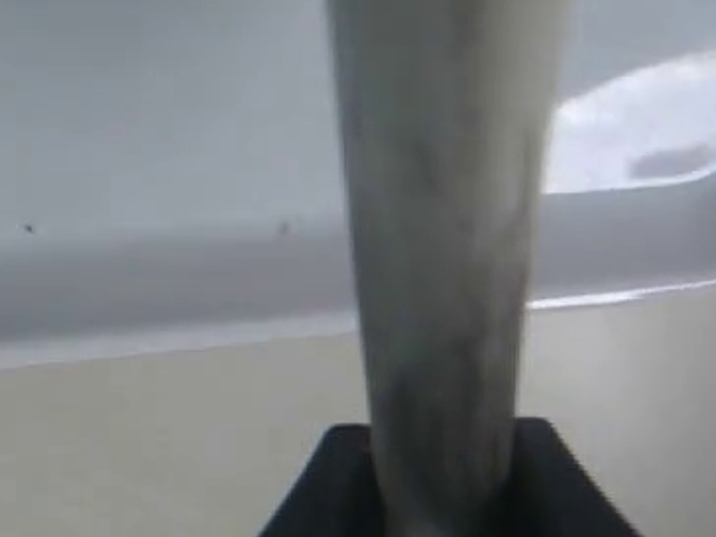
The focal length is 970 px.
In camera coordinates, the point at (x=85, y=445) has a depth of 8 inches.
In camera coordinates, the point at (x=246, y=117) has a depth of 6 inches.
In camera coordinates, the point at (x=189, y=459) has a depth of 9 inches.
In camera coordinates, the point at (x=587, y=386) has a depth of 8 inches.
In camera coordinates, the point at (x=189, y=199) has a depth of 7 inches.
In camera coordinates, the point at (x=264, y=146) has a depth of 6 inches.
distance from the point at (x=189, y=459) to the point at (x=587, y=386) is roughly 4 inches
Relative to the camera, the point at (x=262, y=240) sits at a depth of 7 inches.
